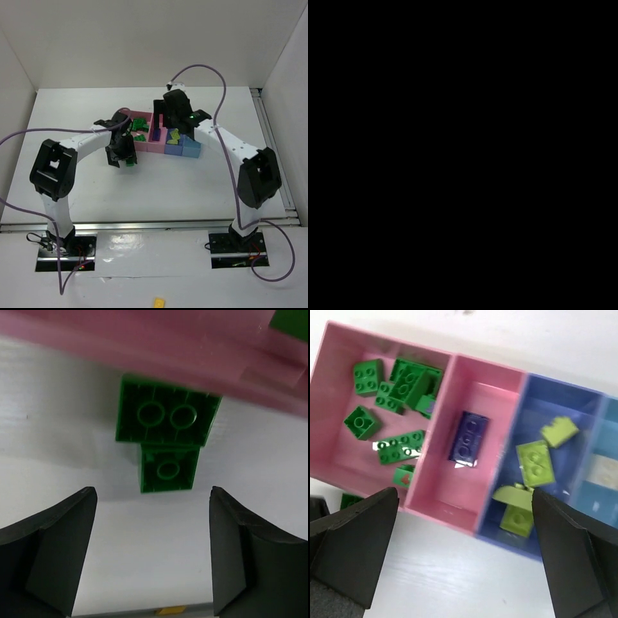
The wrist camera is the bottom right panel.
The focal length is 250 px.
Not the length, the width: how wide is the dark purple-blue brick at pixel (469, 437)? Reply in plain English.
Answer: From the image, the width of the dark purple-blue brick at pixel (469, 437) is estimated at 3.2 centimeters.
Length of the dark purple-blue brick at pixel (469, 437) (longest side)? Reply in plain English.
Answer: From one end to the other, the dark purple-blue brick at pixel (469, 437) is roughly 6.3 centimeters.
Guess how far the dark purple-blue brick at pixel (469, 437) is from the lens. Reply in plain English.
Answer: Along the camera's viewing axis, the dark purple-blue brick at pixel (469, 437) is 30.3 centimeters out.
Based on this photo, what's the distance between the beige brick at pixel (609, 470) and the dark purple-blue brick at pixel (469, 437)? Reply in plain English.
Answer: The Euclidean distance from the beige brick at pixel (609, 470) to the dark purple-blue brick at pixel (469, 437) measures 16.0 centimeters.
